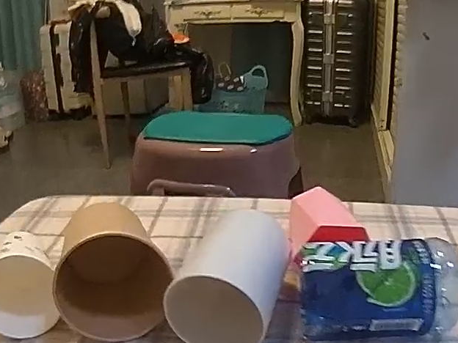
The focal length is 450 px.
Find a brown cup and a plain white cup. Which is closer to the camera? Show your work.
Brown cup: at (112, 275), depth ≈ 34.3 cm
Plain white cup: at (225, 290), depth ≈ 28.4 cm
Compare the depths: 28.4 < 34.3
Closer: plain white cup
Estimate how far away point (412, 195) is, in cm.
136.5
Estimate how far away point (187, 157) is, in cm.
84.1
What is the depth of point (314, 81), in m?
2.365
